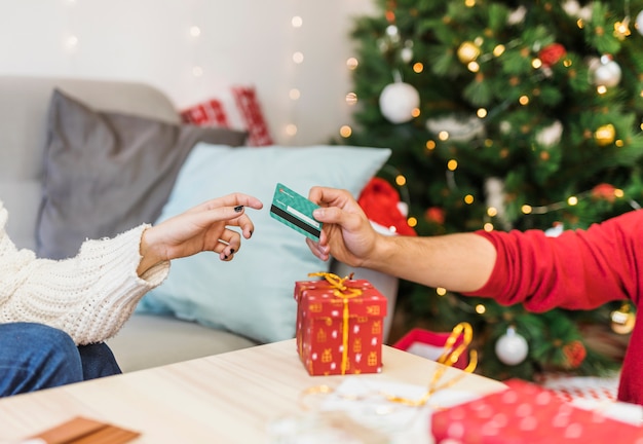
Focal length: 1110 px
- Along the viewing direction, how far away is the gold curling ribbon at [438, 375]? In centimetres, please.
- 158.9 centimetres.
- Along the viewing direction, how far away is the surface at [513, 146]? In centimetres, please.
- 271.5 centimetres.
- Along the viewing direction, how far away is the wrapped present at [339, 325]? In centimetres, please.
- 160.9 centimetres.
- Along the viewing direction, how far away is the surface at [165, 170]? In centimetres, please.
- 238.4 centimetres.
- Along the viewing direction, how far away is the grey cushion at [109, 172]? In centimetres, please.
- 231.9 centimetres.
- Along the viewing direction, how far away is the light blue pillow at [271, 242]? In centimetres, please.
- 211.4 centimetres.
